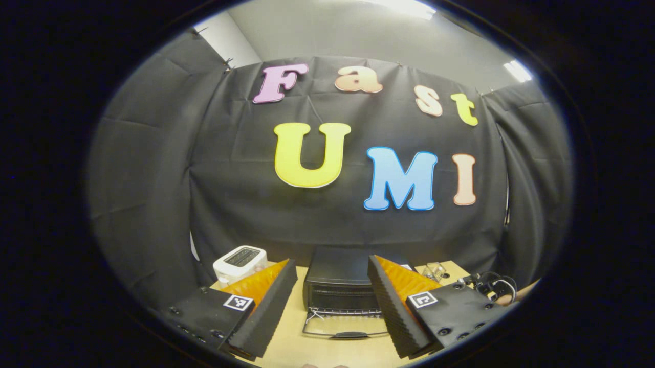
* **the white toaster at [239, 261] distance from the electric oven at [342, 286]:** 35.3 centimeters
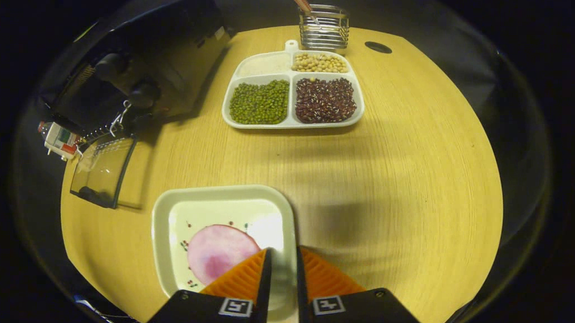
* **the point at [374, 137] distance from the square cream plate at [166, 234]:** 25.9 centimeters
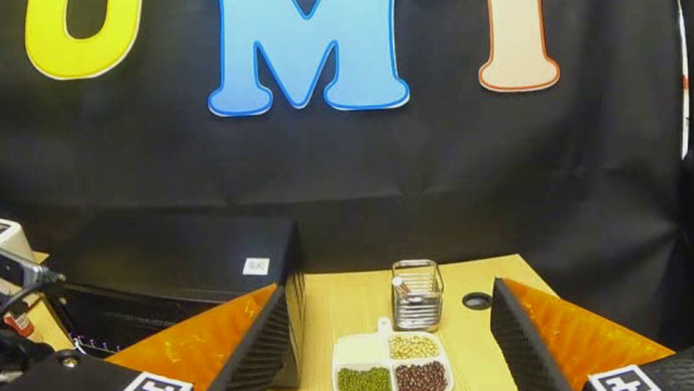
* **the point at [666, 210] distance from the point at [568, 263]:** 28.3 centimeters
